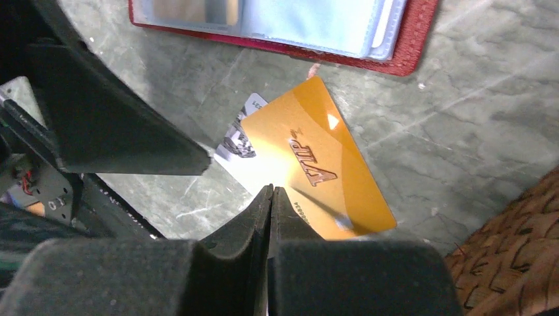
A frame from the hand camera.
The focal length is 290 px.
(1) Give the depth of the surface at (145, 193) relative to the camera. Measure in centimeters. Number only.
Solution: 23
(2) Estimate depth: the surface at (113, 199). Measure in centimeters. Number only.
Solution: 26
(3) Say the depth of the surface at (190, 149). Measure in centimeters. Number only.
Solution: 16
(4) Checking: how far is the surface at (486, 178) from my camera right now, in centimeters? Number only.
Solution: 12
